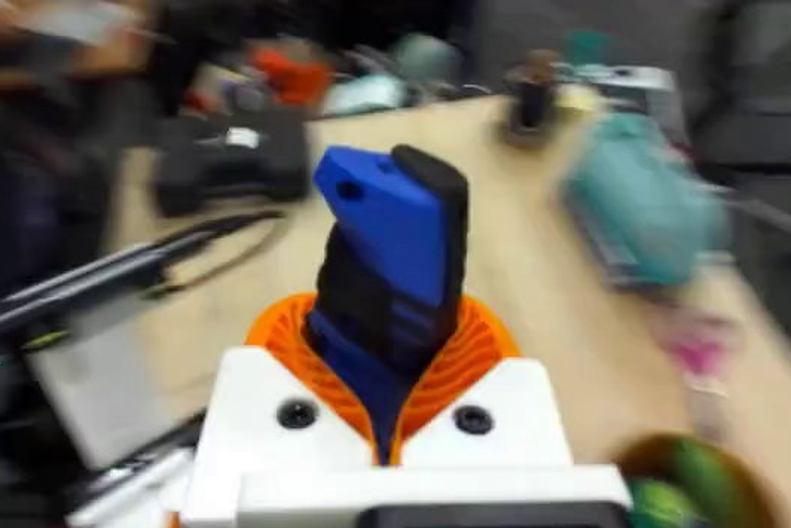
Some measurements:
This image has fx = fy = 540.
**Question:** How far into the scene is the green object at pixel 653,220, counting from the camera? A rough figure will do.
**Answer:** 606 mm

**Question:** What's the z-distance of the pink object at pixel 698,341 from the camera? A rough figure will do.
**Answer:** 606 mm

